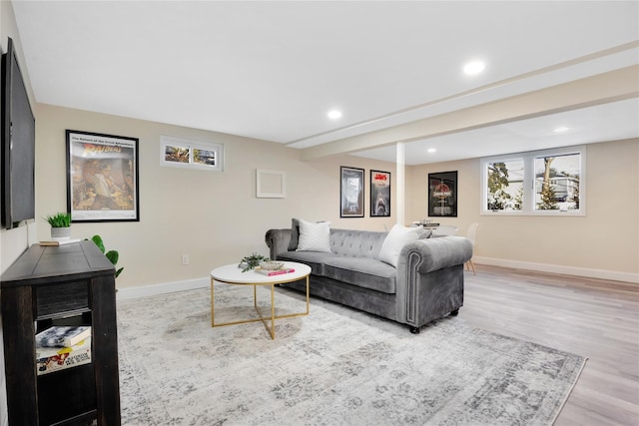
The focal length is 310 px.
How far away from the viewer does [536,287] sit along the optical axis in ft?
14.4

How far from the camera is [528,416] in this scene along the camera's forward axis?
1.64m

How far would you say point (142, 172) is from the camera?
155 inches

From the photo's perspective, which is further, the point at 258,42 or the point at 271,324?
the point at 271,324

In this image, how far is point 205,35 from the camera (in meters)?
2.07

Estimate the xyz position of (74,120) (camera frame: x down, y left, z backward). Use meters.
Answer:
(-1.05, 2.77, -3.50)

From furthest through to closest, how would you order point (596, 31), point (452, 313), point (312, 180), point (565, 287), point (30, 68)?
1. point (312, 180)
2. point (565, 287)
3. point (452, 313)
4. point (30, 68)
5. point (596, 31)

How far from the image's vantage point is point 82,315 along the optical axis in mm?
1904

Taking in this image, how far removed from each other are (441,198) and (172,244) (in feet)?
19.2

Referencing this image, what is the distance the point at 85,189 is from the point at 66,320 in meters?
2.24

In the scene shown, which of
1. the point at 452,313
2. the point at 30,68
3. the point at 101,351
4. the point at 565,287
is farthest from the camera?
the point at 565,287

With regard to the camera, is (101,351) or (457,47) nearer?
(101,351)

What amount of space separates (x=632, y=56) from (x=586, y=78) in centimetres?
36

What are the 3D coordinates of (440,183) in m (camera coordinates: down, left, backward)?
(-0.71, -2.87, -7.31)

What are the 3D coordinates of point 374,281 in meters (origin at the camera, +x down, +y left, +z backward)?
(0.67, -0.54, -2.99)

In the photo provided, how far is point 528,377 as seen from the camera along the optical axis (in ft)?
6.64

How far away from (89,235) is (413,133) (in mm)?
4119

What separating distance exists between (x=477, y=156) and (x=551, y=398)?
17.7ft

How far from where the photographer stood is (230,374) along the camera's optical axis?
80.7 inches

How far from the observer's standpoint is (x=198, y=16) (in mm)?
1870

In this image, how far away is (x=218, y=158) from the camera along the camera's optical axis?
4.66 meters

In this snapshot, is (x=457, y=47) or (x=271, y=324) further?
(x=271, y=324)

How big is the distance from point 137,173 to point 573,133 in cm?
602
